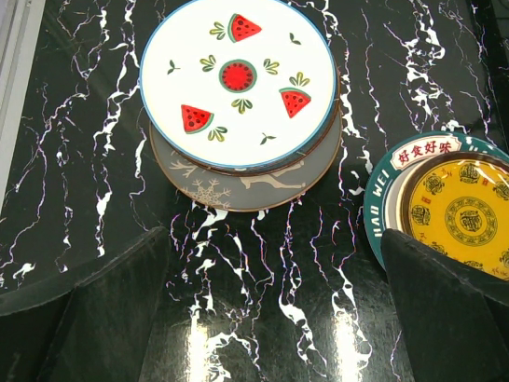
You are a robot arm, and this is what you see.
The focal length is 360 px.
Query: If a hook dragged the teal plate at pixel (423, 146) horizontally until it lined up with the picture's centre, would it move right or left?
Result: left
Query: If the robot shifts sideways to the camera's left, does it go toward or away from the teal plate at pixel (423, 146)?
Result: away from
